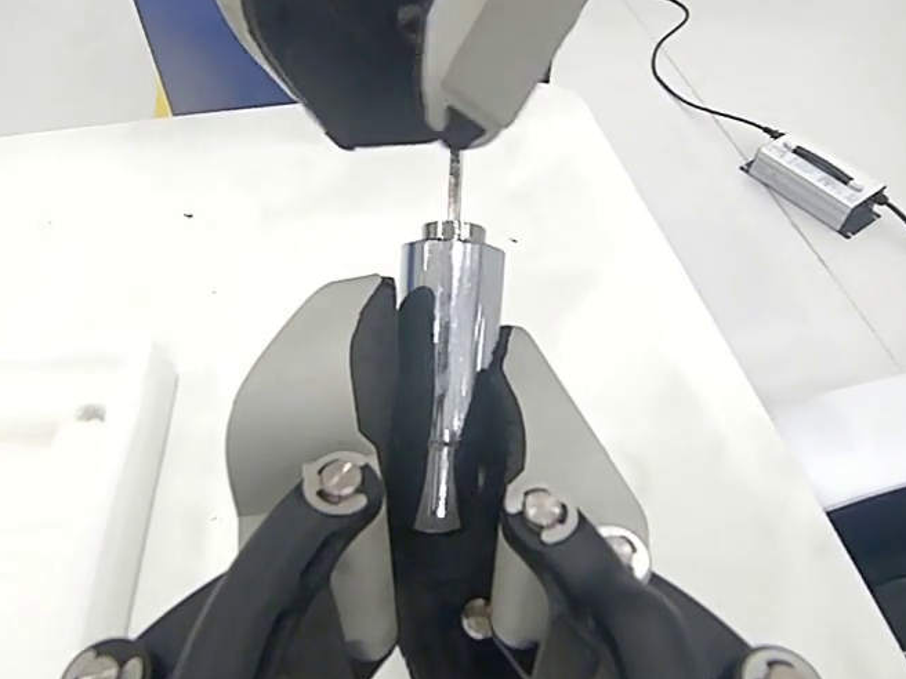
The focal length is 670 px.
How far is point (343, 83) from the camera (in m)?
0.110
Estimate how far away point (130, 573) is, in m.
0.336
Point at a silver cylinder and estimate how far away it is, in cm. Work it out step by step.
Location: (455, 261)
Opposite edges: (453, 220), (453, 529)
Apparent size = 529 − 220 = 309 px
Physical size ≈ 5.2 cm
Distance = focal length × physical size ÷ apparent size = 670 × 5.2 ÷ 309 = 11.3 cm
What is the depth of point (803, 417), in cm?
71.9
